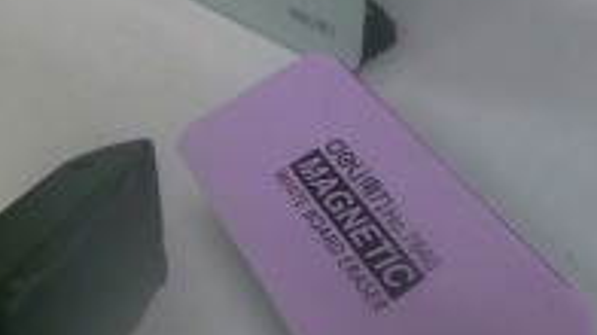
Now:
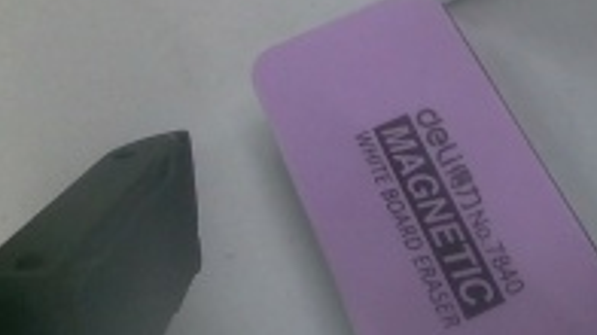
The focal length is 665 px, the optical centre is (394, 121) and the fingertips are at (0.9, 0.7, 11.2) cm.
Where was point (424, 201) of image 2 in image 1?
[341, 212]
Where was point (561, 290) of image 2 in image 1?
[475, 257]
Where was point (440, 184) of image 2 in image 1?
[353, 196]
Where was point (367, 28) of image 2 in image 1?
[274, 90]
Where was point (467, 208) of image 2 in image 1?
[380, 210]
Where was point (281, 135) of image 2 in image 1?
[208, 188]
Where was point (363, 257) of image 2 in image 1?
[293, 271]
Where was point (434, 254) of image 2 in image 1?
[356, 253]
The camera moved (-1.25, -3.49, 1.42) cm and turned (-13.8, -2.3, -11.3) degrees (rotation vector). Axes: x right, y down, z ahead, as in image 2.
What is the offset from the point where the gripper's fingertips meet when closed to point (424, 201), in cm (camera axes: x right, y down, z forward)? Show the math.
Same point in image 1: (341, 212)
Lens distortion: small
Without the rotation = (341, 212) rotated by (13.8, 2.3, 11.3) degrees = (367, 43)
Disparity in y = 43 − 201 = -158 px
Pixels from centre = 43 − 121 = -78 px
Depth = (focal length × move down − pixels from centre × move ahead) / disparity = (665 × (-3.49) − (-78) × 1.42) / (-158) = (-2320.85 − (-110.76)) / (-158) = -2210.09 / (-158) = 14.0 cm
Right of the camera = (x − centre x) × depth / focal length = (424 − 394) × 14.0 / 665 = 0.6 cm
Down from the camera = (y − centre y) × depth / focal length = (201 − 121) × 14.0 / 665 = 1.7 cm
Offset = (right, down, depth) − fingertips = (0.6, 1.7, 14.0) − (0.9, 0.7, 11.2) = (-0.3, 1.0, 2.8) cm
Is that point where the fingertips would close? no
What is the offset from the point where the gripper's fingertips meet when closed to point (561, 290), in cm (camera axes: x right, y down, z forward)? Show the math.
Same point in image 1: (475, 257)
Lens distortion: small
Without the rotation = (475, 257) rotated by (13.8, 2.3, 11.3) degrees = (488, 112)
Disparity in y = 112 − 290 = -178 px
Pixels from centre = 112 − 121 = -9 px
Depth = (focal length × move down − pixels from centre × move ahead) / disparity = (665 × (-3.49) − (-9) × 1.42) / (-178) = (-2320.85 − (-12.78)) / (-178) = -2308.07 / (-178) = 13.0 cm
Right of the camera = (x − centre x) × depth / focal length = (561 − 394) × 13.0 / 665 = 3.3 cm
Down from the camera = (y − centre y) × depth / focal length = (290 − 121) × 13.0 / 665 = 3.3 cm
Offset = (right, down, depth) − fingertips = (3.3, 3.3, 13.0) − (0.9, 0.7, 11.2) = (2.4, 2.6, 1.8) cm
Is that point where the fingertips would close? no
